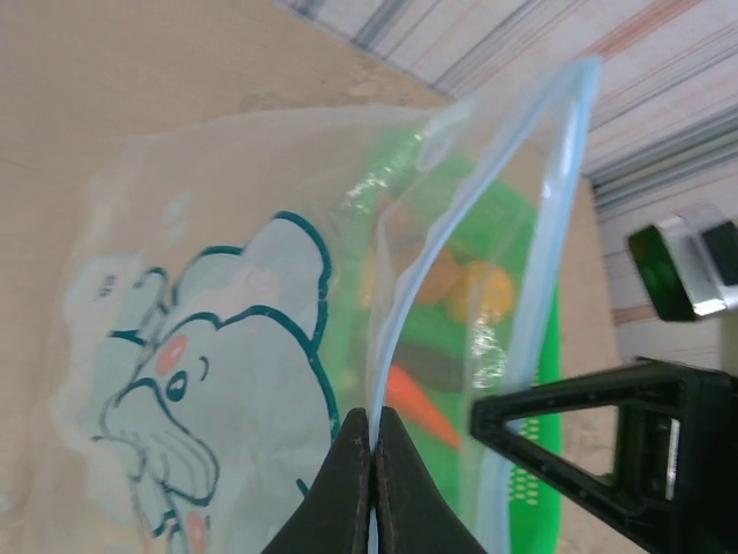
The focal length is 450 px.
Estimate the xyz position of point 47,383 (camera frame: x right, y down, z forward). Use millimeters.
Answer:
(-209, 72, 294)

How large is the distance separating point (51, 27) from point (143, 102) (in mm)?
83

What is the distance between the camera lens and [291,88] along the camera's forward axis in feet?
1.581

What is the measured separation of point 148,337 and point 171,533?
0.134 m

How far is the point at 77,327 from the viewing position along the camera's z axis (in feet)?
1.015

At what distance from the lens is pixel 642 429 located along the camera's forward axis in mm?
161

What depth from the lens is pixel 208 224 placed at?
1.180ft

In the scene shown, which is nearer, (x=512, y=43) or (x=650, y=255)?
(x=650, y=255)

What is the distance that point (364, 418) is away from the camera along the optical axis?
0.085 metres

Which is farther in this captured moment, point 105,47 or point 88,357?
point 105,47

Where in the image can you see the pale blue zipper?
[391, 347]

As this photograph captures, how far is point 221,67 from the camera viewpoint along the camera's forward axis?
43.8 centimetres

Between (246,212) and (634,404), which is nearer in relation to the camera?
(634,404)

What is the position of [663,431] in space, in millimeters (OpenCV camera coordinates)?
(105, 55, 156)

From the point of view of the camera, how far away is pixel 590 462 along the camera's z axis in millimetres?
613

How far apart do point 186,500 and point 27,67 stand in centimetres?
34.1

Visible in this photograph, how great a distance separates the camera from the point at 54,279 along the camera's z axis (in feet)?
1.024

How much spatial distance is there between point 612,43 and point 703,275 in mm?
547
